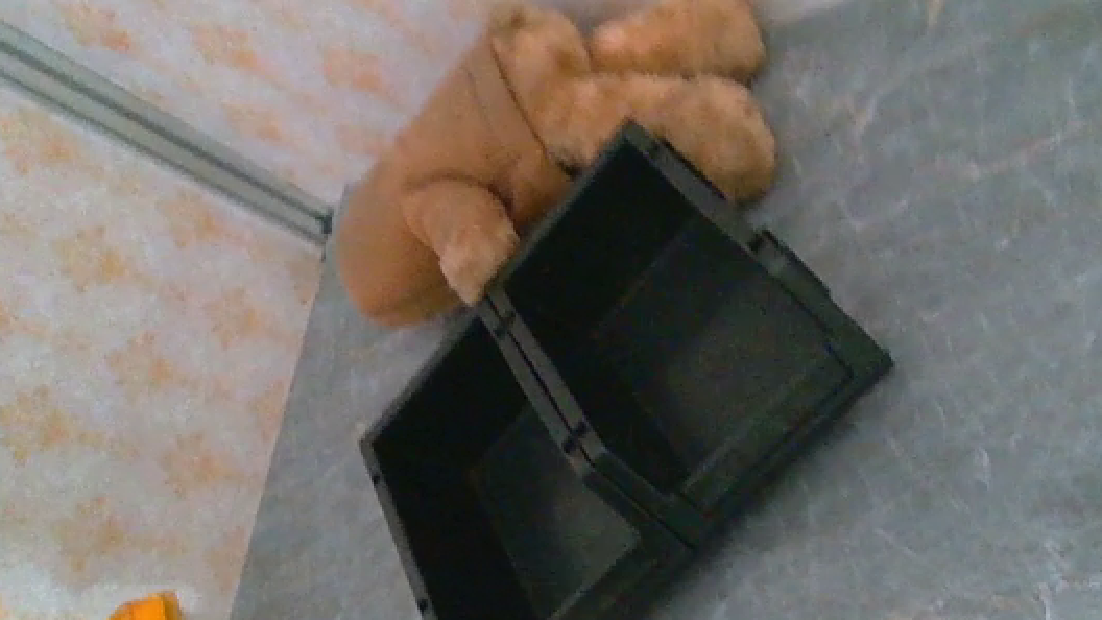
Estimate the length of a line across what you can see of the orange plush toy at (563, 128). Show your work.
Actual size ≈ 28.3 cm
Opposite edges: (338, 214), (761, 54)
Apparent size = sqrt((761 - 338)^2 + (214 - 54)^2) = 452 px
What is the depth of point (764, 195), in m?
0.45
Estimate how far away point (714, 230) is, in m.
0.46
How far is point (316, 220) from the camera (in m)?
0.80
